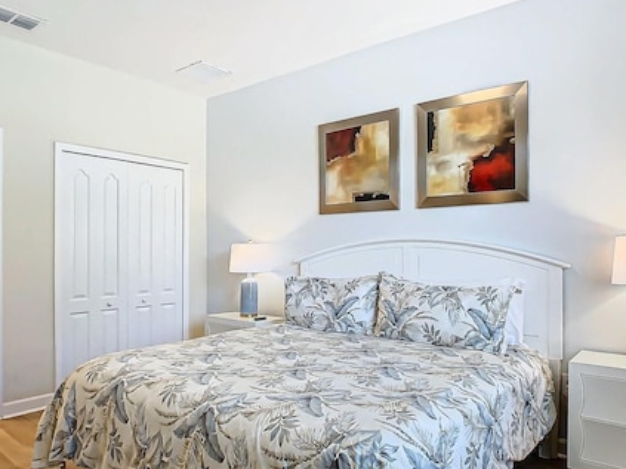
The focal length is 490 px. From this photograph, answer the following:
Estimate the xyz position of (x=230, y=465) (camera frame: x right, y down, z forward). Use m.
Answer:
(-0.28, 0.76, 1.59)

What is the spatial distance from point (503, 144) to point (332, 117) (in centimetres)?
138

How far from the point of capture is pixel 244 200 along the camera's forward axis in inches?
181

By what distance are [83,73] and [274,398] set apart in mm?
3337

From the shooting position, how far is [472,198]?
10.9ft

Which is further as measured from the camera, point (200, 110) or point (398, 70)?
point (200, 110)

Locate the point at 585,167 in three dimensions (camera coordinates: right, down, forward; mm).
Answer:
(1552, -378, 2946)

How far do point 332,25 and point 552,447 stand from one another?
2.94m

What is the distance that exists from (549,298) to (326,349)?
53.6 inches

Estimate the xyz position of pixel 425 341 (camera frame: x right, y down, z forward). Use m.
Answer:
(0.63, 0.61, 2.83)

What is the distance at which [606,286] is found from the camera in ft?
9.33

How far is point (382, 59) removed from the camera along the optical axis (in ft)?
12.3

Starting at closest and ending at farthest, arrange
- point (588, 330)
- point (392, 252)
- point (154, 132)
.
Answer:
point (588, 330) < point (392, 252) < point (154, 132)

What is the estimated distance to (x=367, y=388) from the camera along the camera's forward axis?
1947 millimetres

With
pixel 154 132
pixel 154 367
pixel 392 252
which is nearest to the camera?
pixel 154 367

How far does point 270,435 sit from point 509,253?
7.00 ft

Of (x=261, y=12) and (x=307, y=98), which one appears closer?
(x=261, y=12)

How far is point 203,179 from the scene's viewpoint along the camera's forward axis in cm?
491

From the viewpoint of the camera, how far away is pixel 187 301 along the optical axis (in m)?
4.73

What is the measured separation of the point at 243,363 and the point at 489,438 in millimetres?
1094

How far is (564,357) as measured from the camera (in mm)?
2929

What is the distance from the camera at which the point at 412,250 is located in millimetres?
3496
